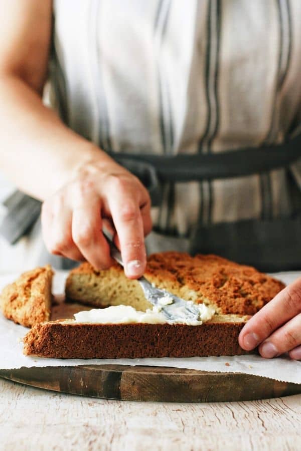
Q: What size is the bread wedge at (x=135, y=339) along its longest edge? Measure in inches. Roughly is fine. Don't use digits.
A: Seven inches
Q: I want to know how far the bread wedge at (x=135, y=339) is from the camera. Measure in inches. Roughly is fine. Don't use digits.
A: Twenty-six inches
